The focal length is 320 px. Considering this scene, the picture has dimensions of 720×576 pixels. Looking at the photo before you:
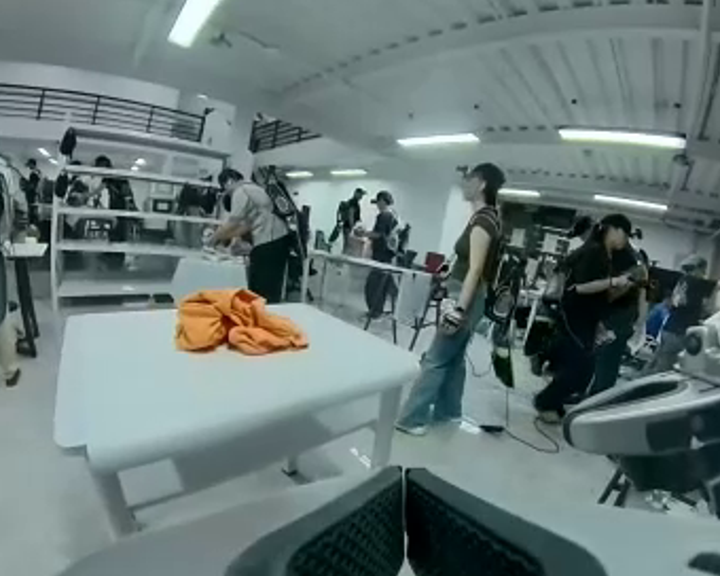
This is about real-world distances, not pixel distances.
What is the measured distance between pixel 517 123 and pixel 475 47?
1893mm

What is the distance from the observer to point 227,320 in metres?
0.730

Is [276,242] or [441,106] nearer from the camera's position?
[276,242]

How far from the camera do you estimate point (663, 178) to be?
3.466 m

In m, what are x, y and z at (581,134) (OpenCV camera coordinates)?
(2.135, -1.577, 2.580)

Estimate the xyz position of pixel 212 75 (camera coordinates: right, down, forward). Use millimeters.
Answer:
(-1969, -2789, 3691)

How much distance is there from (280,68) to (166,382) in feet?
13.280

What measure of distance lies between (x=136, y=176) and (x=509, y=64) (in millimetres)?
3844

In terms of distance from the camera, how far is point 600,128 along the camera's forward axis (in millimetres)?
2385

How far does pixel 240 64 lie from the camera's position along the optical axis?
3348 mm

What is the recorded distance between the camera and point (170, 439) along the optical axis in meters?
0.415

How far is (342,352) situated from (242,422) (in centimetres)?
36.3

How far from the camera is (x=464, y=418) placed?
2.086 meters

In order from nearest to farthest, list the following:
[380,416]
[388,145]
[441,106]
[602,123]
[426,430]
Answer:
[380,416] → [426,430] → [602,123] → [441,106] → [388,145]

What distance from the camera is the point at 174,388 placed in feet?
1.714

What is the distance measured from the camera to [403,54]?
2549 millimetres

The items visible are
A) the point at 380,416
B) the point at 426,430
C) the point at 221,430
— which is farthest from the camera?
the point at 426,430

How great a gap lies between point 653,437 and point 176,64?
507.6 cm

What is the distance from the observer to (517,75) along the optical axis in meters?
2.530

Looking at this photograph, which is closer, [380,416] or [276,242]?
[380,416]

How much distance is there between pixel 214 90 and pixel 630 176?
6216 millimetres

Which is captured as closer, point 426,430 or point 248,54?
point 426,430

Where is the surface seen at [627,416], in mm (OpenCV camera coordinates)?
(158, 75, 142)
